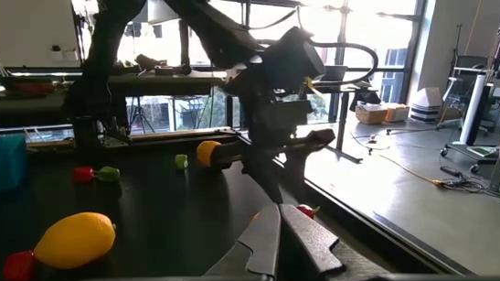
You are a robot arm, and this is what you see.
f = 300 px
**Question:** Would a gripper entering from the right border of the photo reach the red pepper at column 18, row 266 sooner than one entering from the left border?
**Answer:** no

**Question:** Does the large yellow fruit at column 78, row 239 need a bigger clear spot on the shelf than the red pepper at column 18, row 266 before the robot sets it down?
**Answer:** yes

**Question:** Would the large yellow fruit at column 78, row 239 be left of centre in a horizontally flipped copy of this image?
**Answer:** no

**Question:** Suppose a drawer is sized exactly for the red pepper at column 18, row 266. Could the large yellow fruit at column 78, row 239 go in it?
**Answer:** no

